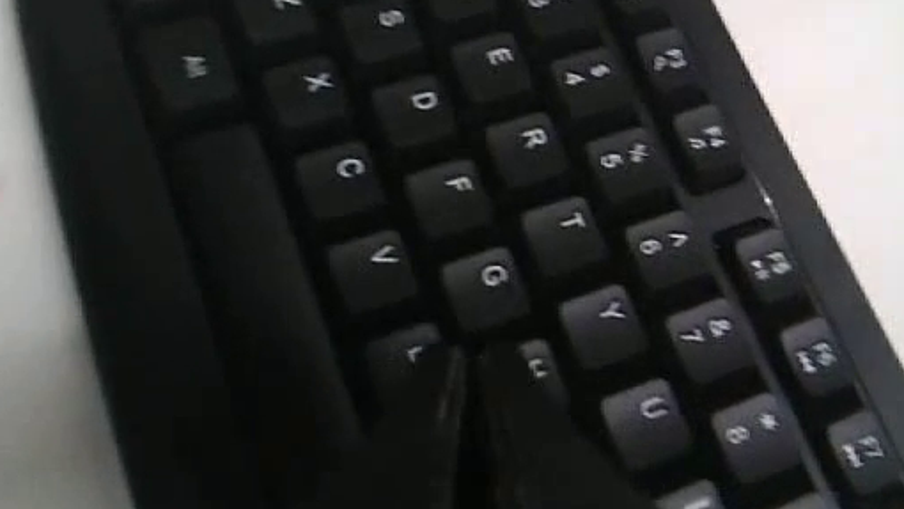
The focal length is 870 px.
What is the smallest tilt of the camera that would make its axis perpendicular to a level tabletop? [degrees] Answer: 19
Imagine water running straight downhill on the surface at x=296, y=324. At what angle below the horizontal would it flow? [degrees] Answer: 5
